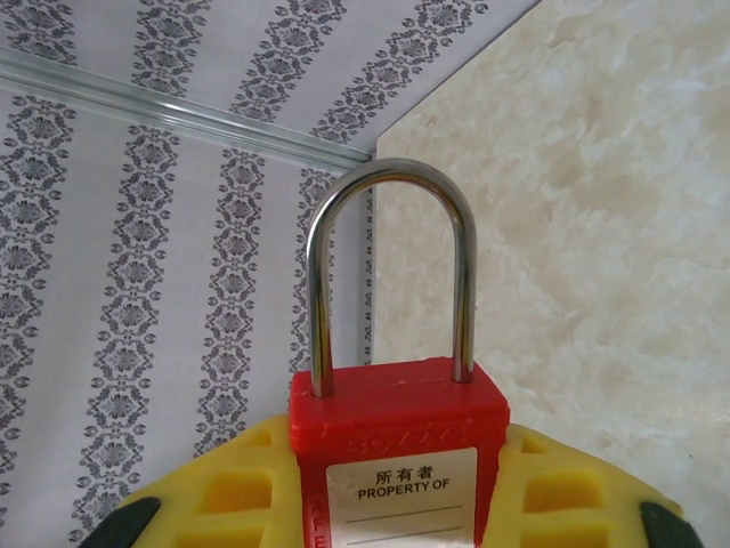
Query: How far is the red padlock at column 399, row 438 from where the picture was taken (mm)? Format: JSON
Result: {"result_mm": 74}
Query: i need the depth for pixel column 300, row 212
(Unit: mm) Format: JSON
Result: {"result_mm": 762}
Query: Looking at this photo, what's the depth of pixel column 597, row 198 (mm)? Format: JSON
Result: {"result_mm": 389}
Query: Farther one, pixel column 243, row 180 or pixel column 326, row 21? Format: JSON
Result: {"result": "pixel column 243, row 180"}
